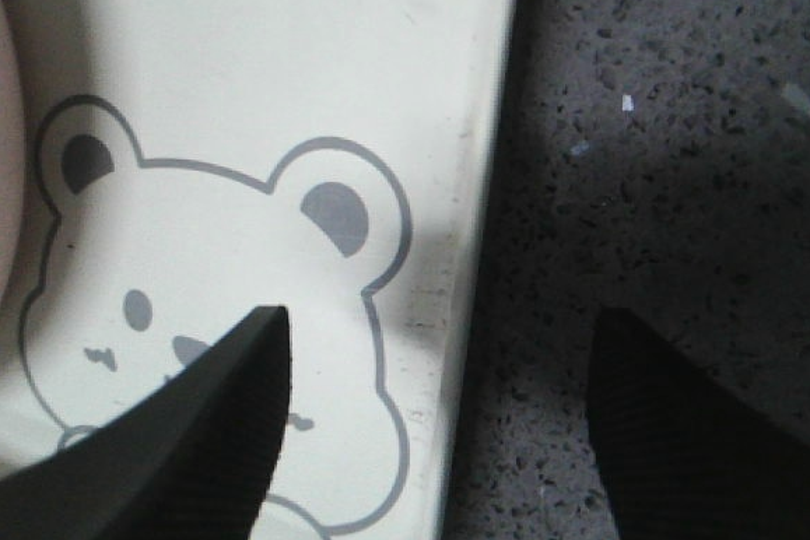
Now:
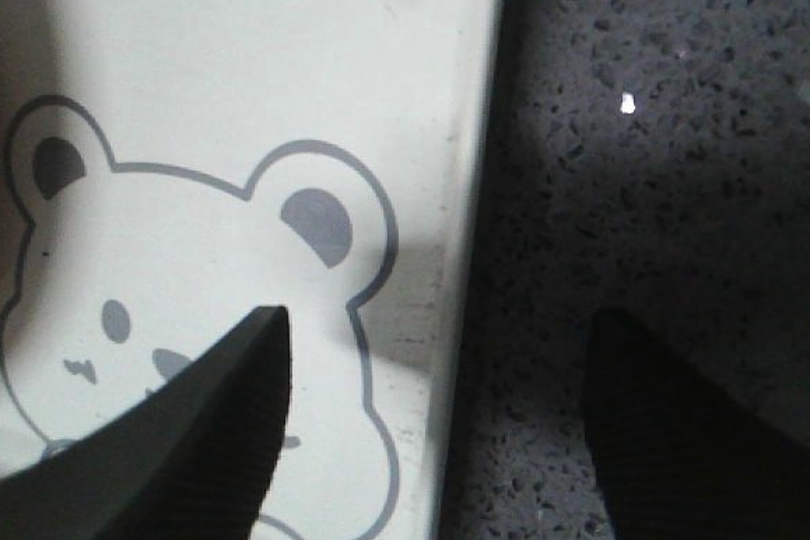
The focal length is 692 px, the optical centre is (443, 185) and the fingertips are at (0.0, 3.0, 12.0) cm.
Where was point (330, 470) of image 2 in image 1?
[342, 451]
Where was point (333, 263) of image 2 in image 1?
[350, 253]
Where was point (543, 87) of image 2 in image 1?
[549, 89]
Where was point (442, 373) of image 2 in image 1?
[451, 356]
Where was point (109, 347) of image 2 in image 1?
[130, 335]
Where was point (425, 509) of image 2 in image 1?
[434, 487]
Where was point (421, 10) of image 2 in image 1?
[439, 18]
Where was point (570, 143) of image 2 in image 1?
[574, 140]
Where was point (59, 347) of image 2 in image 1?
[80, 336]
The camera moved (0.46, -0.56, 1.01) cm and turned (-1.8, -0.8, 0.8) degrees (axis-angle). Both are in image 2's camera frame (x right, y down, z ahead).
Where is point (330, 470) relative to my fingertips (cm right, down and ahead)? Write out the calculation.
Match in image 1: (342, 451)
Lens distortion: small
Without the rotation = (342, 451) rotated by (1.8, 0.8, -0.8) degrees = (356, 427)
Shift in y = 427 − 470 = -43 px
Pixels from centre = 427 − 185 = 242 px
Depth = (focal length × move down − pixels from centre × move ahead) / shift = (692 × (-0.56) − 242 × 1.01) / (-43) = (-387.52 − 244.42) / (-43) = -631.94 / (-43) = 14.7 cm
Right of the camera = (x − centre x) × depth / focal length = (330 − 443) × 14.7 / 692 = -2.4 cm
Down from the camera = (y − centre y) × depth / focal length = (470 − 185) × 14.7 / 692 = 6.1 cm
Offset = (right, down, depth) − fingertips = (-2.4, 6.1, 14.7) − (0.0, 3.0, 12.0) = (-2.4, 3.1, 2.7) cm
Between the fingers? no
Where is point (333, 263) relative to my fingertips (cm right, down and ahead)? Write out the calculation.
Match in image 1: (350, 253)
Lens distortion: small
Without the rotation = (350, 253) rotated by (1.8, 0.8, -0.8) degrees = (361, 232)
Shift in y = 232 − 263 = -31 px
Pixels from centre = 232 − 185 = 47 px
Depth = (focal length × move down − pixels from centre × move ahead) / shift = (692 × (-0.56) − 47 × 1.01) / (-31) = (-387.52 − 47.47) / (-31) = -434.99 / (-31) = 14.0 cm
Right of the camera = (x − centre x) × depth / focal length = (333 − 443) × 14.0 / 692 = -2.2 cm
Down from the camera = (y − centre y) × depth / focal length = (263 − 185) × 14.0 / 692 = 1.6 cm
Offset = (right, down, depth) − fingertips = (-2.2, 1.6, 14.0) − (0.0, 3.0, 12.0) = (-2.2, -1.4, 2.0) cm
Between the fingers? no
